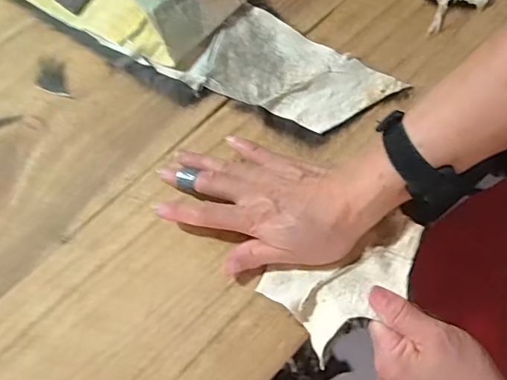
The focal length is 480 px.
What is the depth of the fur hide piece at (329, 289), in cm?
37.7
